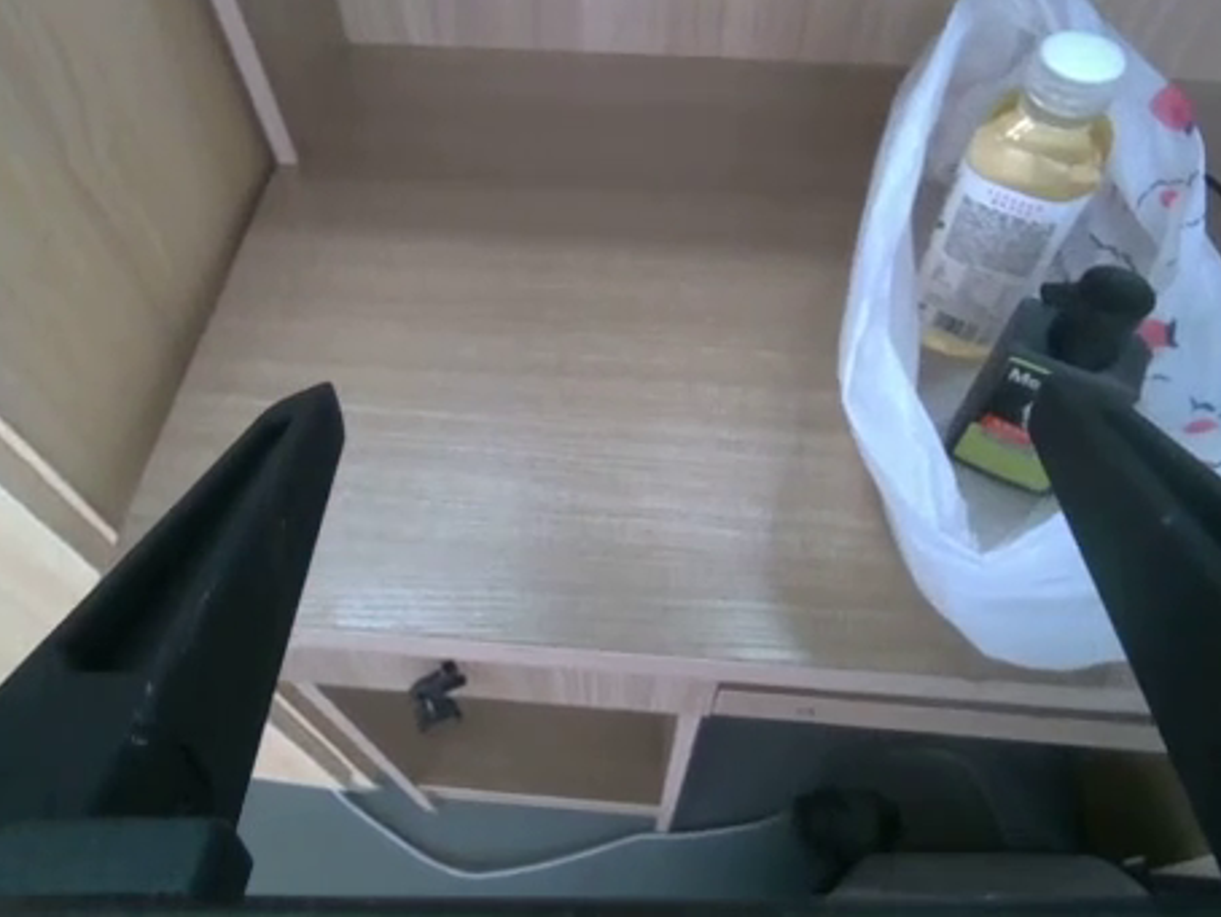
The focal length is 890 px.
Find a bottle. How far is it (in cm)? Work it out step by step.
Location: (1034, 162)
Endpoints: (964, 161), (1071, 224)
Span in pixels = √((1071 − 964)² + (224 − 161)²) = 124 px
Real span ≈ 6.0 cm
Depth = focal length × real span / span in pixels = 890 × 6.0 / 124 = 43.1 cm
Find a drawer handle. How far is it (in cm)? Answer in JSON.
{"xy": [434, 705], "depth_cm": 48.5}
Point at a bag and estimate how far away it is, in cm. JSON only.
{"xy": [1009, 590], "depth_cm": 35.9}
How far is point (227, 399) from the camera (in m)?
0.51
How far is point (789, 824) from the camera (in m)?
1.05
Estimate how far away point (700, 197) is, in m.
0.60
